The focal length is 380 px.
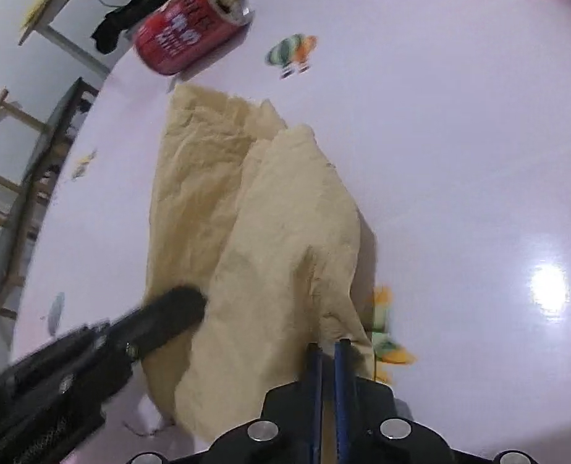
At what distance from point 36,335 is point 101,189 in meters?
0.163

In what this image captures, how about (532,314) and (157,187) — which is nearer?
(532,314)

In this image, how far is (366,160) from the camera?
0.462 feet

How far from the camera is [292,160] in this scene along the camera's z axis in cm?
14.1

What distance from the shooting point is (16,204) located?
1.162 m

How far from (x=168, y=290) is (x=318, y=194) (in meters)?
0.070

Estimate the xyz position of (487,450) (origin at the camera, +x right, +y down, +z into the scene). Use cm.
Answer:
(5.1, 5.6, 7.6)

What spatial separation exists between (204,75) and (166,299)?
202 millimetres

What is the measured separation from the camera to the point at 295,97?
0.612 ft

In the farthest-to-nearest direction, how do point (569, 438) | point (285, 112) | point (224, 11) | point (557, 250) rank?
1. point (224, 11)
2. point (285, 112)
3. point (557, 250)
4. point (569, 438)

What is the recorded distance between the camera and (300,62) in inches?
7.90

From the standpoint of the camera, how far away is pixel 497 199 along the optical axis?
0.103 meters

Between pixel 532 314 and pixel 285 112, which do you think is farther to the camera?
pixel 285 112

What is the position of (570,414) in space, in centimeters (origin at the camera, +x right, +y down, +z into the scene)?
(7.0, 4.5, 6.6)

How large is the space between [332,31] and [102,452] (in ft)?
0.896

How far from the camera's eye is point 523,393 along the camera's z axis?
0.077 metres

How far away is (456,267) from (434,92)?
0.244 ft

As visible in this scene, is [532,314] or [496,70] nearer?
[532,314]

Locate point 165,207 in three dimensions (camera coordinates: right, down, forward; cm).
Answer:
(-4.7, -1.0, 14.4)

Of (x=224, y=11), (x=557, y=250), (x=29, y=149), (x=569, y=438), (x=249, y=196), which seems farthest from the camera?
(x=29, y=149)

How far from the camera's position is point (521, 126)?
10.7cm

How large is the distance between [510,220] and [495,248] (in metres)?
0.010

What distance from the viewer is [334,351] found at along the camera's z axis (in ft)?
0.334
